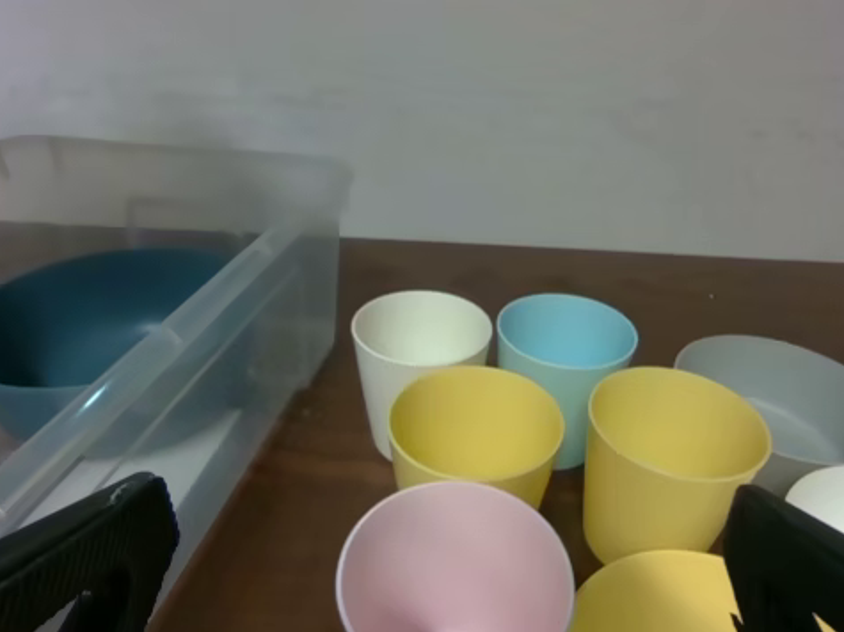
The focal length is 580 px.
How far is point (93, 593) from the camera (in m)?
0.076
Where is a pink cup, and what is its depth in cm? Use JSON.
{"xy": [455, 568], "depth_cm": 23.0}
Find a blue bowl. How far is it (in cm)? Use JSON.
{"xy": [41, 334], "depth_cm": 35.9}
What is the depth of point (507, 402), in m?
0.280
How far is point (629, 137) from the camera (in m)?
0.546
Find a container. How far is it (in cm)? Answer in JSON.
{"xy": [25, 203], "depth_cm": 42.4}
